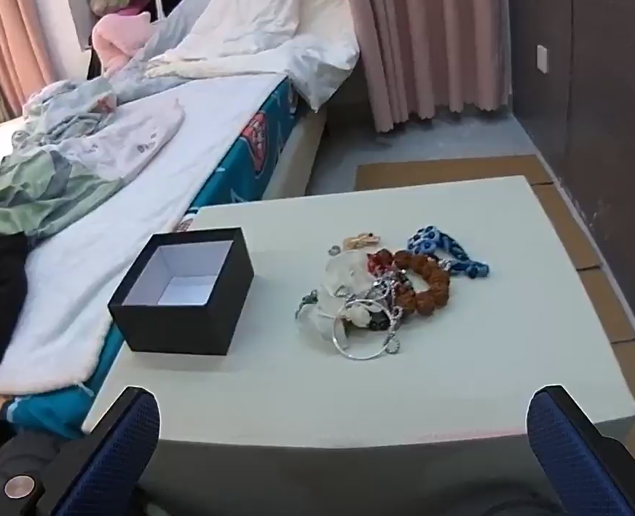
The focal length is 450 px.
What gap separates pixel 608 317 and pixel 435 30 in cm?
129.7

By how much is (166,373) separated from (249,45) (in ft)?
4.242

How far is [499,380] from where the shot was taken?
0.302 m

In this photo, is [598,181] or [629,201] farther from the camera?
[598,181]

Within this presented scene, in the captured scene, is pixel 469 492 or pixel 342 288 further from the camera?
pixel 342 288

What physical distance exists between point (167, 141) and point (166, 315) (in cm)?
63.8

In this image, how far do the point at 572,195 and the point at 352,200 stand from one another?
0.988 m

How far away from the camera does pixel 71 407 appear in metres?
0.363

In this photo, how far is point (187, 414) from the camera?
1.085 ft

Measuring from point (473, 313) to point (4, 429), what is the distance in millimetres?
496

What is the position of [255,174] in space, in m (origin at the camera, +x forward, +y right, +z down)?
(0.920, -0.130, -0.173)

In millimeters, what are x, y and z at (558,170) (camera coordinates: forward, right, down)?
(1311, 793, -291)

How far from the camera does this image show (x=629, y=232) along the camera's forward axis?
2.766 ft

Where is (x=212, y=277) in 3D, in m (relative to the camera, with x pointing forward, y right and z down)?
(0.470, -0.112, 0.020)

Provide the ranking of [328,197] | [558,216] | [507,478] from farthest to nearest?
[558,216] → [328,197] → [507,478]

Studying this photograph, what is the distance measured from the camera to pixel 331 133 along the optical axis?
6.380 ft

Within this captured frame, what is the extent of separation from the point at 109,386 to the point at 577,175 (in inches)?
50.97

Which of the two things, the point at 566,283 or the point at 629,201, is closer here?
the point at 566,283

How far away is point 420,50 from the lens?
1613mm

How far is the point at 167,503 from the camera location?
1.316 feet

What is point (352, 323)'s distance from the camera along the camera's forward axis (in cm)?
38.5

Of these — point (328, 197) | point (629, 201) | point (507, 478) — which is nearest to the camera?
point (507, 478)

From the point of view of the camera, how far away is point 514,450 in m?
0.266
